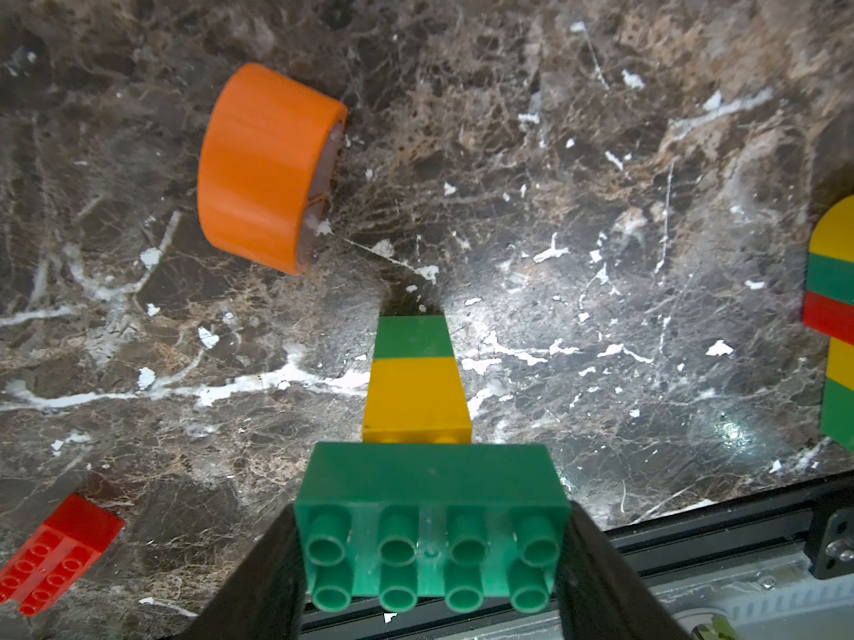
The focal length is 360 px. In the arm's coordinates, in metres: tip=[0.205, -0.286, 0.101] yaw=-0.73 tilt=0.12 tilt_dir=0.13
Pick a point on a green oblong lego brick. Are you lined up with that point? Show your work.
Green oblong lego brick: at (433, 498)
Spot straight below the gripper: (427, 523)
Error right in the picture ≈ 0.000 m
Error up in the picture ≈ 0.018 m
Picture right, in the arm's axes = (cos(yaw), sin(yaw)) = (cos(-0.73), sin(-0.73)) = (0.745, -0.667)
Picture up, in the arm's axes = (-sin(yaw), cos(yaw)) = (0.667, 0.745)
Move = error right * picture right + error up * picture up = 0.000 * (0.745, -0.667) + 0.018 * (0.667, 0.745) = (0.012, 0.013) m
Target = tip + move = (0.205, -0.286) + (0.012, 0.013) = (0.217, -0.273) m
Length of the move = sqrt(0.012^2 + 0.013^2) = 0.018 m
Lined up (within 0.02 m)? 0.018 < 0.02, so yes
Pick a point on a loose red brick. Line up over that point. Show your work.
Loose red brick: at (55, 554)
Spot straight below the gripper: (427, 523)
Error right in the picture ≈ -0.192 m
Error up in the picture ≈ -0.093 m
Picture right, in the arm's axes = (cos(yaw), sin(yaw)) = (cos(-0.73), sin(-0.73)) = (0.745, -0.667)
Picture up, in the arm's axes = (-sin(yaw), cos(yaw)) = (0.667, 0.745)
Move = error right * picture right + error up * picture up = -0.192 * (0.745, -0.667) + (-0.093) * (0.667, 0.745) = (-0.205, 0.059) m
Target = tip + move = (0.205, -0.286) + (-0.205, 0.059) = (0.000, -0.227) m
Length of the move = sqrt((-0.205)^2 + 0.059^2) = 0.213 m
Lined up already (within 0.02 m)? 0.213 >= 0.02, so no
